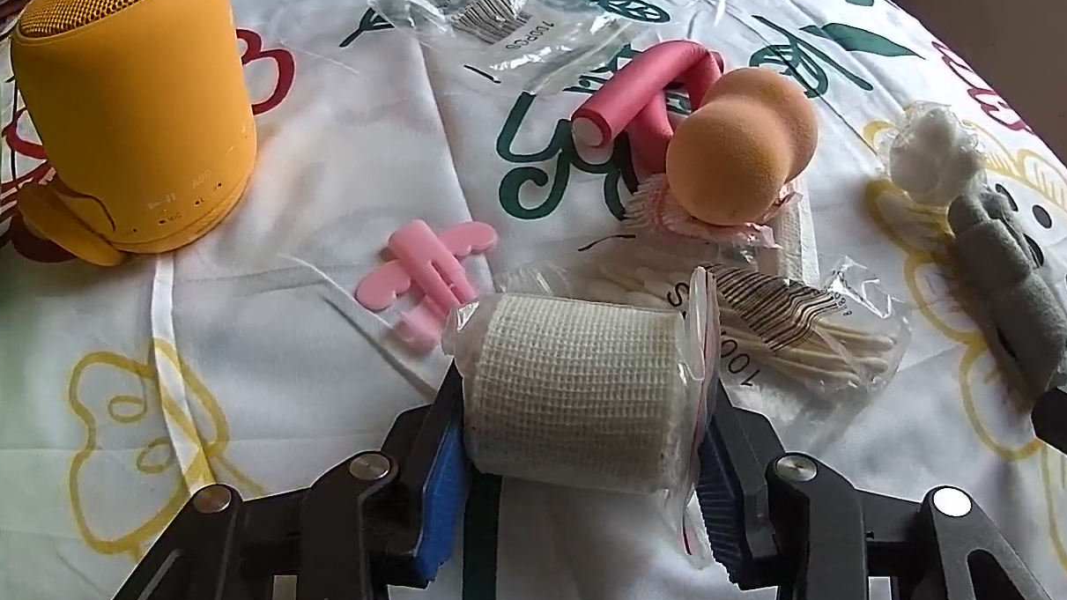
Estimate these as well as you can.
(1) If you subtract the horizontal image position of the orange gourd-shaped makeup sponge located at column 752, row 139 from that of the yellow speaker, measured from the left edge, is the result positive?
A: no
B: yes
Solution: A: no
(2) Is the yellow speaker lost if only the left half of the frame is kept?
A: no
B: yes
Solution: A: no
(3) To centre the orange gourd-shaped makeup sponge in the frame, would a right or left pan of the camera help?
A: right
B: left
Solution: A: right
